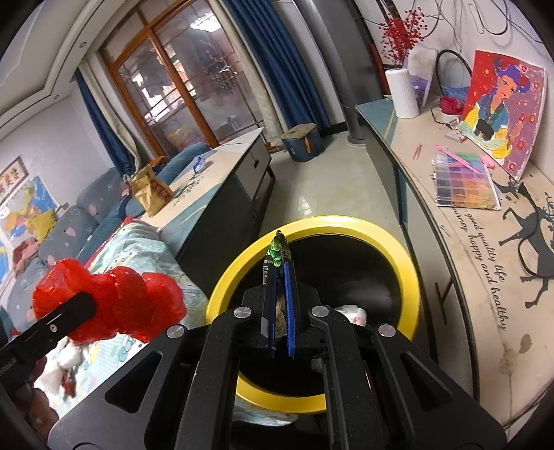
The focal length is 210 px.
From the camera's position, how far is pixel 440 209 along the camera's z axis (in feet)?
1.01

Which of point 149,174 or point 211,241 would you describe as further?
point 149,174

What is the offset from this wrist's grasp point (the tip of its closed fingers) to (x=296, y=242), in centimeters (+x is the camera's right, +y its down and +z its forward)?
(2.9, -0.2, 20.5)

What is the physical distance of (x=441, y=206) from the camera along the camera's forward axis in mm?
310

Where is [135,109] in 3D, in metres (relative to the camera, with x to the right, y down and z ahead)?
(-1.878, -1.481, 2.099)

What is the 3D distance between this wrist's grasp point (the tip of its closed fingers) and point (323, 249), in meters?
0.21

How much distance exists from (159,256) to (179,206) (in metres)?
0.60

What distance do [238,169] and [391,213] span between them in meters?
0.81

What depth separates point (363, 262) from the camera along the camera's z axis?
11.73 inches

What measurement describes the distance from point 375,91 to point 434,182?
1354 mm

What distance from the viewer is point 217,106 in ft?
6.98

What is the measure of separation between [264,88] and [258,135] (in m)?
0.62

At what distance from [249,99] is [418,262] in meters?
2.19

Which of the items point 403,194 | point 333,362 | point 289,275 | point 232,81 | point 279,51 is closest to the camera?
point 333,362

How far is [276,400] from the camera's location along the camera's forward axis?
0.15 m

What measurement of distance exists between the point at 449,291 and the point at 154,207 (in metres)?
1.25

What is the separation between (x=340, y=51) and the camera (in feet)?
3.55

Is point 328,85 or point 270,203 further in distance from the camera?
point 328,85

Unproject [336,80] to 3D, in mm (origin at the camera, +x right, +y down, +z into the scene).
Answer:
(440, -1036, 1287)

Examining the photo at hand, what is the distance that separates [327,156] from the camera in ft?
5.31

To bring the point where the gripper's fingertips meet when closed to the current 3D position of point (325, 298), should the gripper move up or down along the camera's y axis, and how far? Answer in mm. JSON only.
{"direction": "down", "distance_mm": 122}

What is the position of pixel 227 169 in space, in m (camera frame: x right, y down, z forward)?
(-0.250, -0.260, 1.038)

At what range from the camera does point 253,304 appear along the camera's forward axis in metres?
0.09

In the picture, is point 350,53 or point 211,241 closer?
point 211,241

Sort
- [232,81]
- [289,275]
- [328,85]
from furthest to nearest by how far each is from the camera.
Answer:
1. [232,81]
2. [328,85]
3. [289,275]

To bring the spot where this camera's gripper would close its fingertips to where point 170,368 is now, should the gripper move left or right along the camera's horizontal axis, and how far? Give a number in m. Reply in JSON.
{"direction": "left", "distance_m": 0.032}

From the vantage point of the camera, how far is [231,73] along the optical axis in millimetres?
1861
